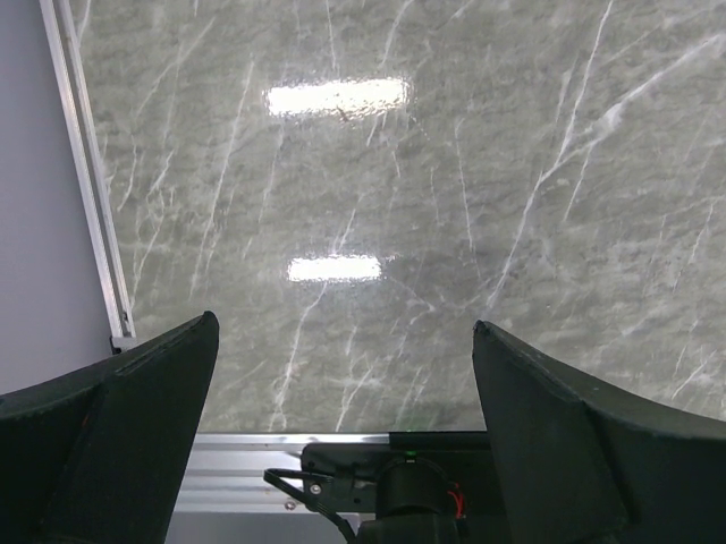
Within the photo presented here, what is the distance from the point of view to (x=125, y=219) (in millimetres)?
362

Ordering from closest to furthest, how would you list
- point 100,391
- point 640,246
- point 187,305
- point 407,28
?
point 100,391, point 407,28, point 640,246, point 187,305

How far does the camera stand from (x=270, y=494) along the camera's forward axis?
42.3cm

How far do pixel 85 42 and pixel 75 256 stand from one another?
0.174 meters

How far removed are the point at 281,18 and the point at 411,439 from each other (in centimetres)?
35.8

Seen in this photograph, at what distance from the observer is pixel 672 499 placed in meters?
0.056

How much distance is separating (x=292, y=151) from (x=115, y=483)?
28.5 centimetres

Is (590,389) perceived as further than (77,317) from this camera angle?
No

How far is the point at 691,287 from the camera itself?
349 mm

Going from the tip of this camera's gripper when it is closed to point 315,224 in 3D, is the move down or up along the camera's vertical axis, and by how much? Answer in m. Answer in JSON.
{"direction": "up", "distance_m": 0.057}

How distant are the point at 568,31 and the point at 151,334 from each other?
407mm

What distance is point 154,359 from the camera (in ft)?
0.345

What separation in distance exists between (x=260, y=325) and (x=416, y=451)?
0.180m

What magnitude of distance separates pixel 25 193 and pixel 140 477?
0.335m

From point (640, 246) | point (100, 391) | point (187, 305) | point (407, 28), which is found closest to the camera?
point (100, 391)

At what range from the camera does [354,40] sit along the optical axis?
0.315m

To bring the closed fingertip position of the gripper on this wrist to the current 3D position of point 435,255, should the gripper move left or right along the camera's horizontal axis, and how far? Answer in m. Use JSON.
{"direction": "right", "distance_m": 0.065}

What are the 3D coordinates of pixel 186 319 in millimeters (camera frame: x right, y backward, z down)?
(-152, -384, 38)

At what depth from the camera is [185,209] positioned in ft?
1.171

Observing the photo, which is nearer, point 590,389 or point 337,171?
point 590,389

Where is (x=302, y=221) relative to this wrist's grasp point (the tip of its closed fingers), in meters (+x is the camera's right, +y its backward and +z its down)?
(-0.041, -0.205, -0.060)

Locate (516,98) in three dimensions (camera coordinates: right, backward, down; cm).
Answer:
(11.2, -31.9, -12.8)

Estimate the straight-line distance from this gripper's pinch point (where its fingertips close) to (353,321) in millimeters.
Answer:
227

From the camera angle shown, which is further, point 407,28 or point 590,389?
point 407,28

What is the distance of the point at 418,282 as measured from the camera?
0.362m

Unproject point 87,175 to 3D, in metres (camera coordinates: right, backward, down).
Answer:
(-0.224, -0.360, -0.082)

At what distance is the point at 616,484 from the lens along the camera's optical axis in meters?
0.065
